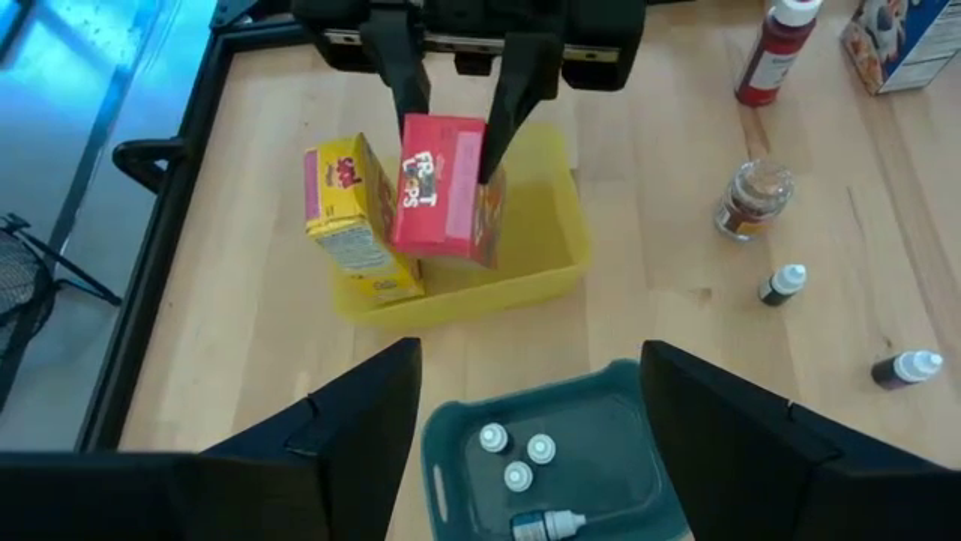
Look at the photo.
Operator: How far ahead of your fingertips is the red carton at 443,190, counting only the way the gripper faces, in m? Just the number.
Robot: 0.146
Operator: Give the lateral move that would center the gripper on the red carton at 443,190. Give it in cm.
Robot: 3.1 left
